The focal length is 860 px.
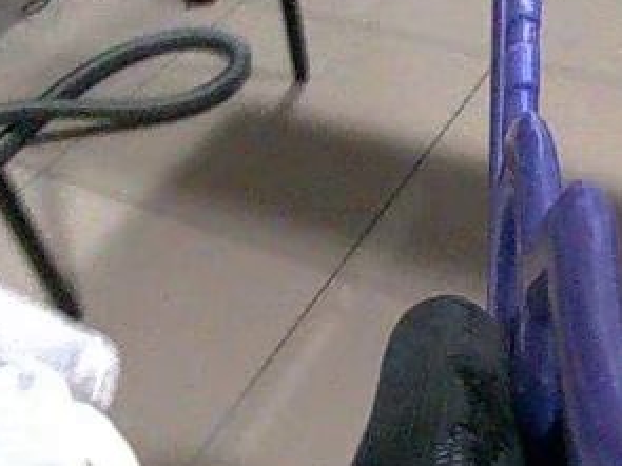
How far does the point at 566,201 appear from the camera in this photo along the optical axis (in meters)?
0.071

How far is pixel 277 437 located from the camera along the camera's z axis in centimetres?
95.6

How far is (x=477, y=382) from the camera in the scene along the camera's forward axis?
70mm

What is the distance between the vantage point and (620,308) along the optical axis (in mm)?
64

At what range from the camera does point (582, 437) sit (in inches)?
2.39

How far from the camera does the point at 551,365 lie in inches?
2.79

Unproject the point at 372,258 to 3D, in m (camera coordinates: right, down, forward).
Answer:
(0.081, 0.033, 1.119)

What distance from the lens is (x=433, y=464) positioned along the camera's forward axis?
0.061 meters

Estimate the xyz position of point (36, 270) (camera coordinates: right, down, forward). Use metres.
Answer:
(-0.321, 0.047, 1.084)

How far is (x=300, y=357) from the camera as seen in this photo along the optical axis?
3.371 ft
